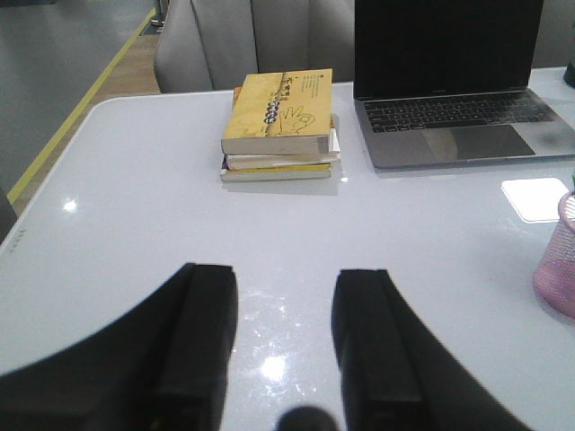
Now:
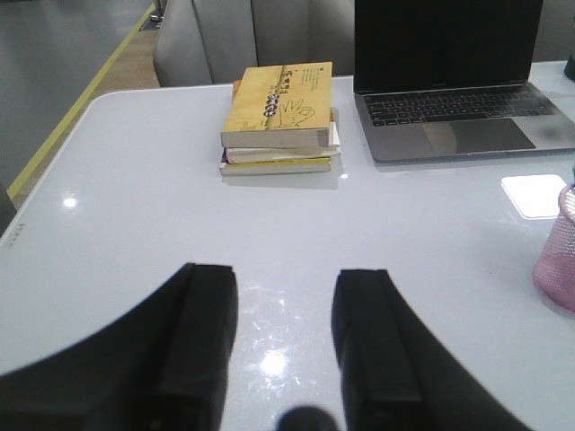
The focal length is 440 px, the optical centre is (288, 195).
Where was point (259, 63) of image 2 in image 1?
[259, 69]
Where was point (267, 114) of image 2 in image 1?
[267, 121]
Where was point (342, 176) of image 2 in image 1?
[342, 182]
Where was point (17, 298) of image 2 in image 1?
[18, 304]
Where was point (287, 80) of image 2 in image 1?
[288, 87]
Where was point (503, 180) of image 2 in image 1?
[503, 183]
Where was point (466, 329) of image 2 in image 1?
[467, 336]
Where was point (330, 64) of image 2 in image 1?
[330, 71]
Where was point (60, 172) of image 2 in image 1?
[61, 178]
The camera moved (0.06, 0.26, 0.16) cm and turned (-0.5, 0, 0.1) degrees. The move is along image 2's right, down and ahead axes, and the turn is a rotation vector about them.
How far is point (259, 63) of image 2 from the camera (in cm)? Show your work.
Same point in image 1: (259, 69)
Lens distortion: small
Corrected for the turn = (259, 69) rotated by (0.5, 0, -0.1) degrees = (259, 65)
Disparity in y = 65 - 63 = 2 px, too small to triangulate
Estimated depth ~ 112.6 cm
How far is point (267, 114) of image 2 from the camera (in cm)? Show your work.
Same point in image 1: (267, 121)
Lens distortion: small
Corrected for the turn = (267, 121) rotated by (0.5, 0, -0.1) degrees = (267, 117)
Disparity in y = 117 - 114 = 3 px, too small to triangulate
Estimated depth ~ 61.2 cm
